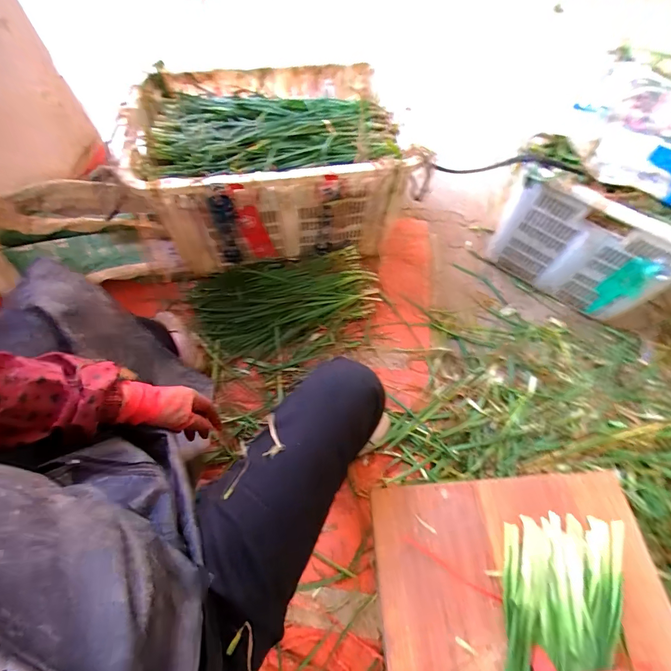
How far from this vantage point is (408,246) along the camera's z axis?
1.089 meters

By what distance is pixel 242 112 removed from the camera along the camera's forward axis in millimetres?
820

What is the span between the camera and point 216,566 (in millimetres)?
374

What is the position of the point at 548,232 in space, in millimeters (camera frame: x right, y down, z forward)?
(521, -254, 855)

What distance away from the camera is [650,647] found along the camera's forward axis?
1.412ft

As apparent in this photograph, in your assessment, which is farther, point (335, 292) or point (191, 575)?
point (335, 292)

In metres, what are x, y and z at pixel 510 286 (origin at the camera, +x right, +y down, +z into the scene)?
(0.514, -0.145, 1.026)

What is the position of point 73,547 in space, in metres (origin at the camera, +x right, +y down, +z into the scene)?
(-0.189, 0.153, 0.251)

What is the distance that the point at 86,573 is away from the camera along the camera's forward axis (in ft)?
0.797

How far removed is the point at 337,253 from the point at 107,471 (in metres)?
0.729

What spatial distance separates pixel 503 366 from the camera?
91.7 cm

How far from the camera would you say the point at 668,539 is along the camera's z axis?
701 millimetres

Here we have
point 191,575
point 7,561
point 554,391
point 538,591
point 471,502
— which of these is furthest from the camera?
point 554,391

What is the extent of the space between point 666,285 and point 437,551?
0.775 meters

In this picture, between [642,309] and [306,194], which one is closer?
[306,194]

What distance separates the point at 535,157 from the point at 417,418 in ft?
2.145

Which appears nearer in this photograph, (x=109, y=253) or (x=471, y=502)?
(x=471, y=502)

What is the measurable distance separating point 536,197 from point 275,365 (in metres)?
0.744

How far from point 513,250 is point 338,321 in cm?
52.4

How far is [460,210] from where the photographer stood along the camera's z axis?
45.59 inches

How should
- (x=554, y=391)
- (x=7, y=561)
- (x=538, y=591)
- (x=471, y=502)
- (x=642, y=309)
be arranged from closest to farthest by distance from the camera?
(x=7, y=561) < (x=538, y=591) < (x=471, y=502) < (x=554, y=391) < (x=642, y=309)

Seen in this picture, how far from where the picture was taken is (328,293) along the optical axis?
93.0 centimetres

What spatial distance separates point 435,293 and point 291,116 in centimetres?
59.3
